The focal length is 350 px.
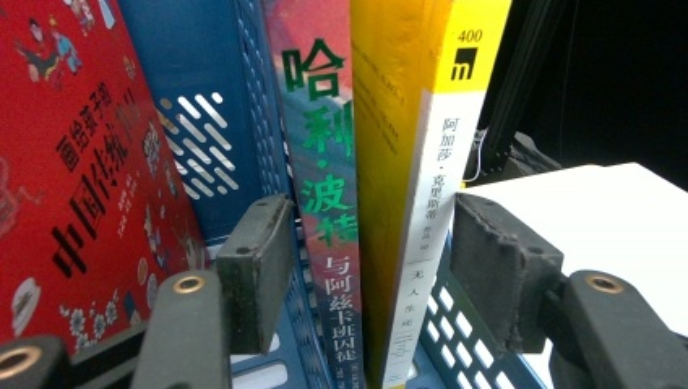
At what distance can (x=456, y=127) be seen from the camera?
0.250ft

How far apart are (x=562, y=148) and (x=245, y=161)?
135.4 cm

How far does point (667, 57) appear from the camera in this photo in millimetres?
921

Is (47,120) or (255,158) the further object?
(255,158)

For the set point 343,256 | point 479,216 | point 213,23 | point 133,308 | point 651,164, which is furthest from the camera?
point 651,164

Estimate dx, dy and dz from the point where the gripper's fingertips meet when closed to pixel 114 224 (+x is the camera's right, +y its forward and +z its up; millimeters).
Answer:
(-94, 15, -3)

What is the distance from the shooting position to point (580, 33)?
108.6 centimetres

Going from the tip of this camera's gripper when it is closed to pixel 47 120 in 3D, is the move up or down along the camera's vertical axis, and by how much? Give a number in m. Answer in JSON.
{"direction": "up", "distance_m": 0.029}

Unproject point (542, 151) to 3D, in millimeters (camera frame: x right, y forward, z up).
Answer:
(787, 1384, 172)

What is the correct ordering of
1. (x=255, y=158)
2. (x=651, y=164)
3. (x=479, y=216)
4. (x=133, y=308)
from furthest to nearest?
(x=651, y=164), (x=255, y=158), (x=133, y=308), (x=479, y=216)

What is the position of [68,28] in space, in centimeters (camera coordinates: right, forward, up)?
(-9.5, 12.0, 5.8)

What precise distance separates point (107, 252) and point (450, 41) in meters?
0.125

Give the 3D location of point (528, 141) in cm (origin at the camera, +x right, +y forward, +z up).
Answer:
(75.8, 143.9, 21.8)

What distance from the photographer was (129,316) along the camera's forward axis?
0.418 ft

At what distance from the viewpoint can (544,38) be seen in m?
1.161

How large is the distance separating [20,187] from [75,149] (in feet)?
0.101

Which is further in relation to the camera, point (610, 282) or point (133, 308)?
point (133, 308)

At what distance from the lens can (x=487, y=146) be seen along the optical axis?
1483 mm

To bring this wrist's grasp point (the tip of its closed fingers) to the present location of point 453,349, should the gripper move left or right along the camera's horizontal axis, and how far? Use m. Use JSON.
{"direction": "right", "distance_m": 0.055}

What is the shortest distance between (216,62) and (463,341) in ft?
0.736

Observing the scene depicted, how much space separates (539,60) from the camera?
1219mm

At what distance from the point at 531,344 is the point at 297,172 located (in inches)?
2.53

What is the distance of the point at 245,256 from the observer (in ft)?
0.224

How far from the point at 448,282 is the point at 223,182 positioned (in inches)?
7.35

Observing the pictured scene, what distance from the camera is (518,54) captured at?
1.238 metres

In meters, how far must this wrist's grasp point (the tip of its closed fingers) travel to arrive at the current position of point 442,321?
0.130

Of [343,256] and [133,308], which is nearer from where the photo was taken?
[343,256]
